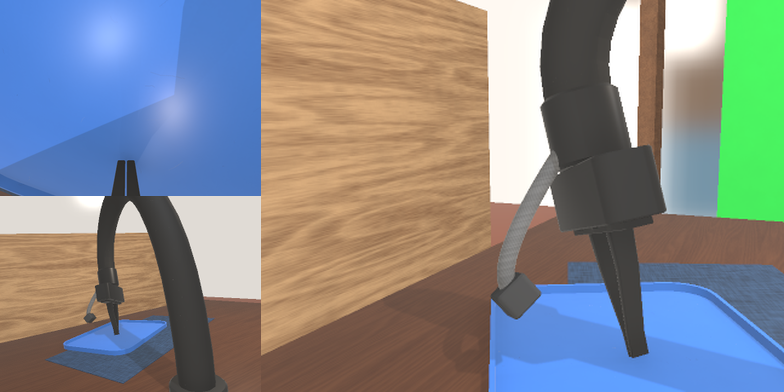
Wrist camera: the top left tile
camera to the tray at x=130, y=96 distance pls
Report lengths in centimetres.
It's about 6.5 cm away.
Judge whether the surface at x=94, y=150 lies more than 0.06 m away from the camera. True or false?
true
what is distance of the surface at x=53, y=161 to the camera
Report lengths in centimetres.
Depth: 12.1 cm.
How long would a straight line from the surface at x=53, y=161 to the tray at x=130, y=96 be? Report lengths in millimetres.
About 91 mm apart.
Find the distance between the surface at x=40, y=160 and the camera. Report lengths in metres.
0.126 m from the camera.
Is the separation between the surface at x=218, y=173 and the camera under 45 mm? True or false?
false
